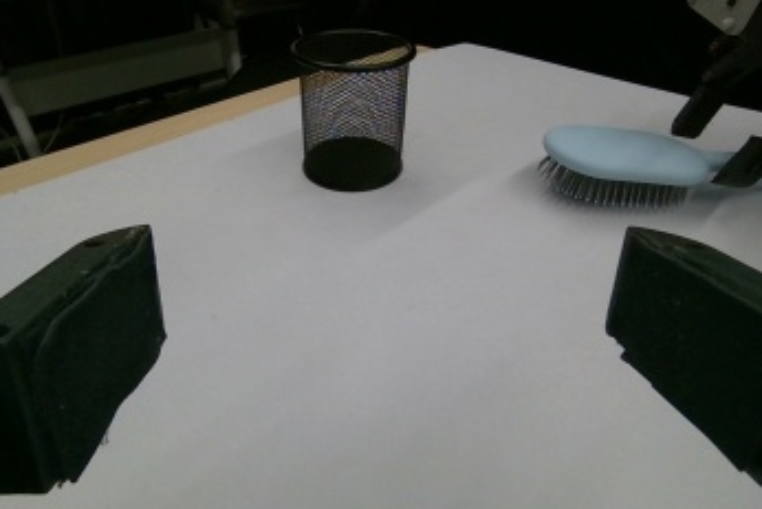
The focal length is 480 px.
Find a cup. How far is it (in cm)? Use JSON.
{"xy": [353, 142], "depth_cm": 34.8}
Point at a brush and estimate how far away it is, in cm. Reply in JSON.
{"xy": [622, 168], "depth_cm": 33.6}
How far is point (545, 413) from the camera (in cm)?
22.3
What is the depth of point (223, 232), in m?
0.335
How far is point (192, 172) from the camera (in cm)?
39.9
